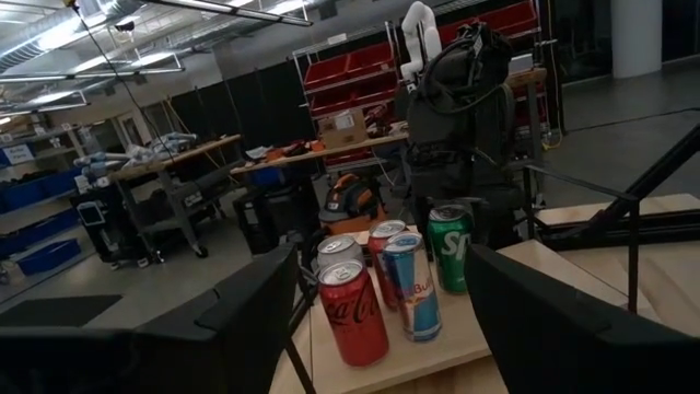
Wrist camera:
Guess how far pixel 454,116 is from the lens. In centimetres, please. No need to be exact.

41 centimetres

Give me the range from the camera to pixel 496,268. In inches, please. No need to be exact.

3 inches

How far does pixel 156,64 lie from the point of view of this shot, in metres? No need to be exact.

4.91 metres

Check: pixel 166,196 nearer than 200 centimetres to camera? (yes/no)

no

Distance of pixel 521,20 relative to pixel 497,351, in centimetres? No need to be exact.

415 centimetres

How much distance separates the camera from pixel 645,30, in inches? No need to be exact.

177 inches

